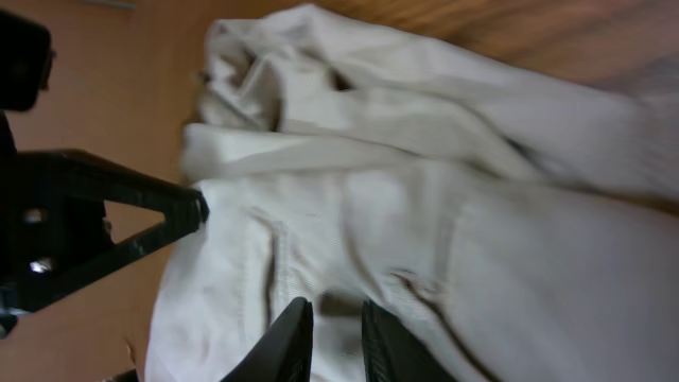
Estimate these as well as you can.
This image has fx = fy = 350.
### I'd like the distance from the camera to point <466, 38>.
Roughly 4.1 in from the viewpoint.

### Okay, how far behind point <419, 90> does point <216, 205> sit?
I'd say 2.0 in.

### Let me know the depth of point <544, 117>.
Point <544, 117> sits about 3.3 in away.

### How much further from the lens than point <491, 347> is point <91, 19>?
Depth difference is 24.3 in.

